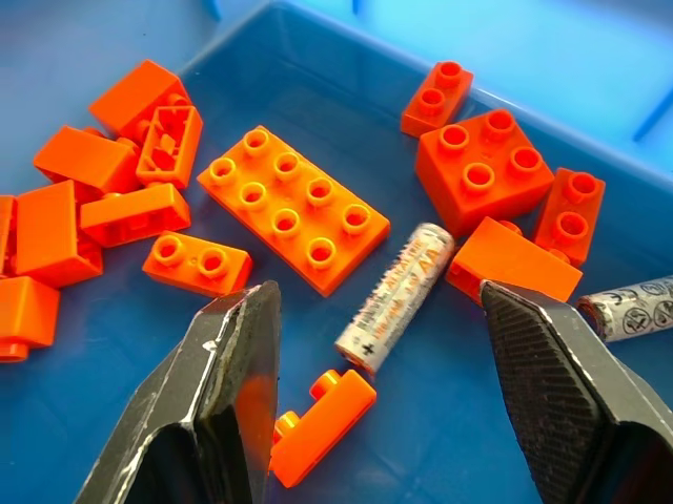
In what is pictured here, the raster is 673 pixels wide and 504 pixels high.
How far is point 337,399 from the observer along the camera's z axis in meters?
0.110

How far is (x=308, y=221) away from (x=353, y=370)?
48 millimetres

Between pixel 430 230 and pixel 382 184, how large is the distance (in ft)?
0.098

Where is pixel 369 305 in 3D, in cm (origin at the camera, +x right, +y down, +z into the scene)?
(1.1, 1.5, 11.9)

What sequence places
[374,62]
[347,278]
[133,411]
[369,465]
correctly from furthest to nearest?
[374,62] > [347,278] > [369,465] > [133,411]

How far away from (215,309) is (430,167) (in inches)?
3.42

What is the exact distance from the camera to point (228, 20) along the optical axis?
18.1 centimetres

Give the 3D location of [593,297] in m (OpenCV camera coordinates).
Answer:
(0.074, 0.013, 0.115)

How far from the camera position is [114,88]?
15.5 cm

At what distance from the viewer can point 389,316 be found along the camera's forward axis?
0.117 m

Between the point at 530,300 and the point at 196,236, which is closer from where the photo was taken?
the point at 530,300

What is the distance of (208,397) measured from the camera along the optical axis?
61mm

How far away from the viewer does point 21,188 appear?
148 millimetres

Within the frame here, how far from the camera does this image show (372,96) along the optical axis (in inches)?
6.48

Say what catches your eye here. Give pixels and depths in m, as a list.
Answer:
- small brick (322, 426): 0.107 m

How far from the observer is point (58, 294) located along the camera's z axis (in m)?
0.135

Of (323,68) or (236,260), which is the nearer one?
(236,260)

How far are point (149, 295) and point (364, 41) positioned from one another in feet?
0.439
